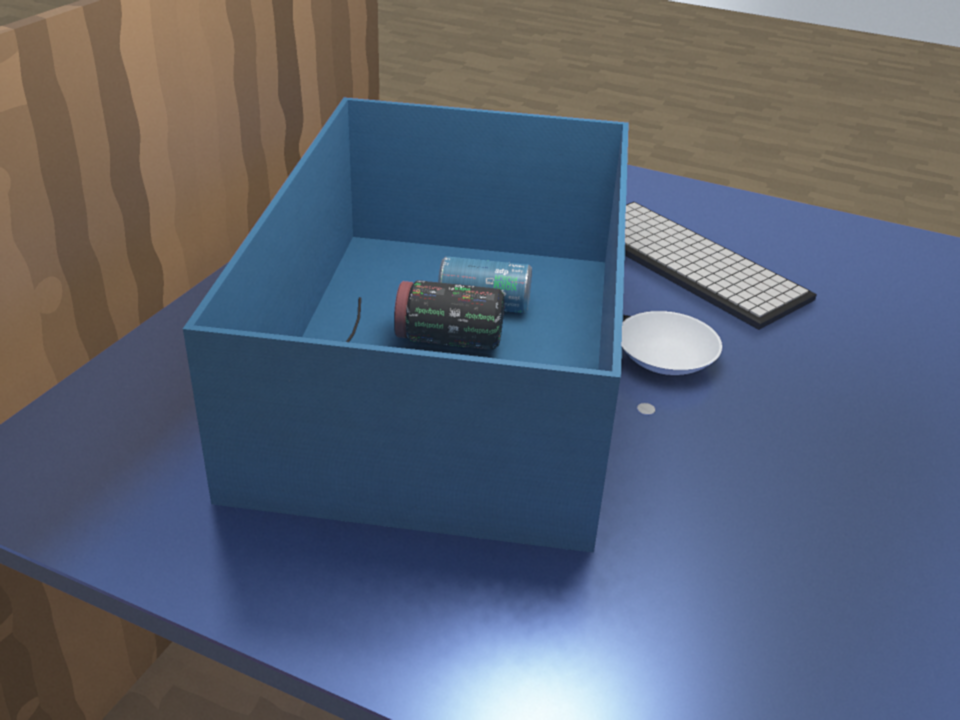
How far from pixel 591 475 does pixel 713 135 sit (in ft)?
10.46

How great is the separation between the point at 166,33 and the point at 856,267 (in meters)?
1.06

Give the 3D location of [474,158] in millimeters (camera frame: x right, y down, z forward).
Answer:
(-8, -288, 1407)

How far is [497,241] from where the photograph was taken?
147.9 cm

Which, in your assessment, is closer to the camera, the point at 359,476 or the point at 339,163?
the point at 359,476

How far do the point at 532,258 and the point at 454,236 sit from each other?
4.81 inches

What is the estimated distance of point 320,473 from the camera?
38.70 inches

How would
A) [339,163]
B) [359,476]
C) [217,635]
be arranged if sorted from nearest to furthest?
[217,635], [359,476], [339,163]

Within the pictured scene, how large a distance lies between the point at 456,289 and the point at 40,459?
51.9 centimetres

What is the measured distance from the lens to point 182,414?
114.8 centimetres

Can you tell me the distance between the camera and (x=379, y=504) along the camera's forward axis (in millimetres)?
997

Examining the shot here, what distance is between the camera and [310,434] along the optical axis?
95.5 centimetres

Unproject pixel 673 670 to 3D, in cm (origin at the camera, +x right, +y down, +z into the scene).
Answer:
(17.3, 27.8, 88.1)

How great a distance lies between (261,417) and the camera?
0.95m

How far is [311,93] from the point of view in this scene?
1716mm

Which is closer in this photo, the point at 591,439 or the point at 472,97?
the point at 591,439

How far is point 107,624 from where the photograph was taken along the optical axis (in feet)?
5.25
